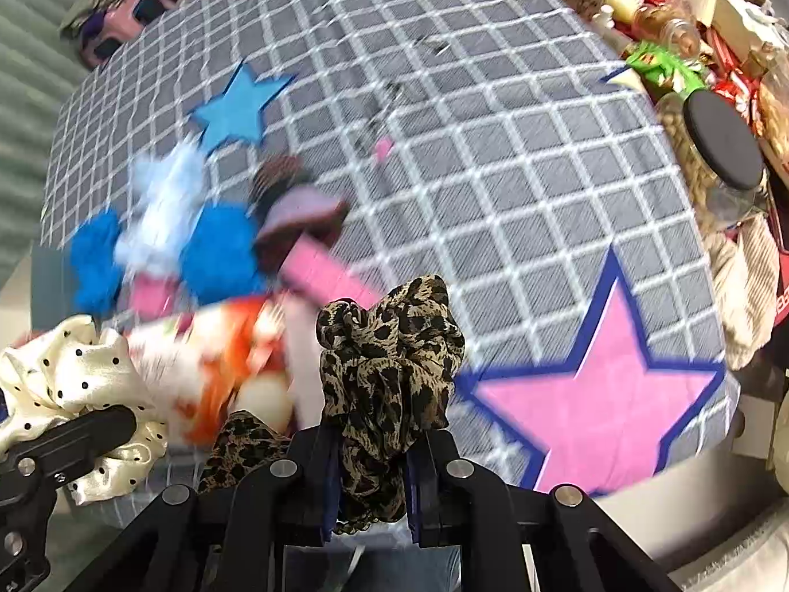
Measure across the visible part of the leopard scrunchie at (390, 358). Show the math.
Physical size ≈ 3.5 cm
Opposite edges: (324, 408), (448, 398)
Apparent size = √((448 - 324)² + (408 - 398)²) = 124 px
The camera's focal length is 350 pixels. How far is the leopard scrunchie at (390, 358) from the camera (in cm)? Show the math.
Depth = focal length × physical size / apparent size = 350 × 3.5 / 124 = 9.9 cm
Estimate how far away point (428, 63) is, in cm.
25.7
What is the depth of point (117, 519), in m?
0.288
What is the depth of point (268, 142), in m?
0.286
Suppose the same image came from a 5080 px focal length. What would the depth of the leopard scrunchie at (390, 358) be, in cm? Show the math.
Depth = focal length × physical size / apparent size = 5080 × 3.5 / 124 = 143.4 cm
